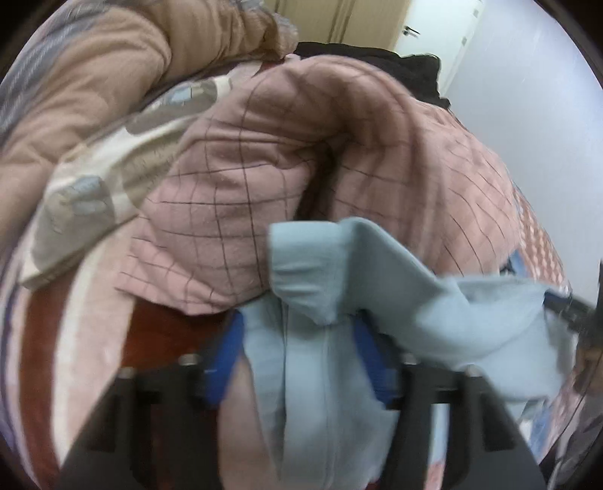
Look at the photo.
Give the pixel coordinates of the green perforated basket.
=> green perforated basket not found
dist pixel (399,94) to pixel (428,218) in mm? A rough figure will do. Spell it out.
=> fifty-five millimetres
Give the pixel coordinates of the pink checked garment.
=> (302,158)
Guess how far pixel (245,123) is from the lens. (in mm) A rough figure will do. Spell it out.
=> eighty-three millimetres
